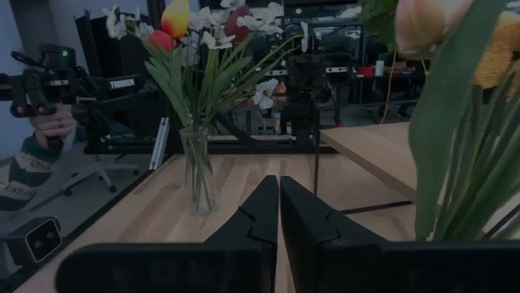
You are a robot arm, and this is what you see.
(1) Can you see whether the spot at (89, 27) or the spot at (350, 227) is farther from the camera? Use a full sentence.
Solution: Measured from the camera, the farther of the spot at (89, 27) and the spot at (350, 227) is the spot at (89, 27).
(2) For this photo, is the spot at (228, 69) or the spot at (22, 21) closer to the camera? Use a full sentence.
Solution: Between the spot at (228, 69) and the spot at (22, 21), the one more in the foreground is the spot at (228, 69).
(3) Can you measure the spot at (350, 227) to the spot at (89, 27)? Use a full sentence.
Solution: The Euclidean distance from the spot at (350, 227) to the spot at (89, 27) measures 394 centimetres.
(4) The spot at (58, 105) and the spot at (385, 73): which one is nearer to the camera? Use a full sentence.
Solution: Measured from the camera, the closer of the spot at (58, 105) and the spot at (385, 73) is the spot at (58, 105).
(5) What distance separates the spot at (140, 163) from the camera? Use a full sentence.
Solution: The spot at (140, 163) appears at a camera distance of 68 centimetres.
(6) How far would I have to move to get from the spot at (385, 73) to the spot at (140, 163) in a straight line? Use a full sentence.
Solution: The direct distance between the spot at (385, 73) and the spot at (140, 163) works out to 382 centimetres.
